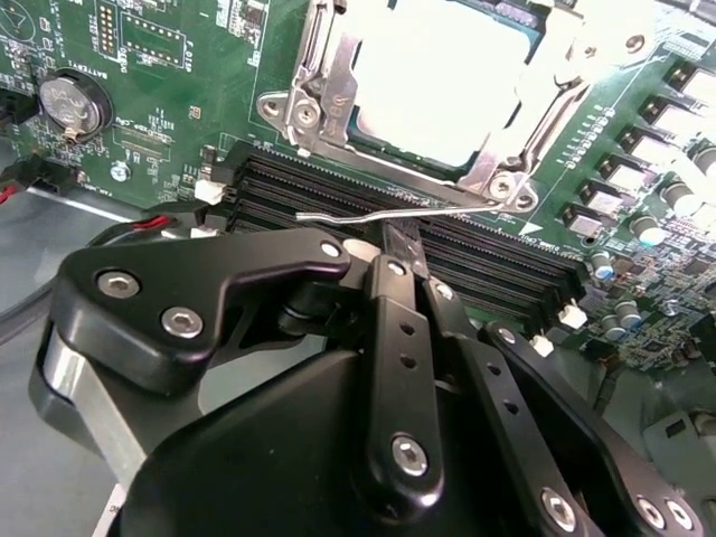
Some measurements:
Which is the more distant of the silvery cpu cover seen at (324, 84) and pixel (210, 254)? My answer is the silvery cpu cover seen at (324, 84).
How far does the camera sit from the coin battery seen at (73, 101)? The depth is 5.8 inches.
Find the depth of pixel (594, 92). 5.2 inches.
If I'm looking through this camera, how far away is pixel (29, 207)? The camera is 6.7 inches from pixel (29, 207).
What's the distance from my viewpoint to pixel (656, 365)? The camera is 8.2 inches from pixel (656, 365).
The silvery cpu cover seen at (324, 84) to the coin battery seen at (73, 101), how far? I'd say 3.5 inches.
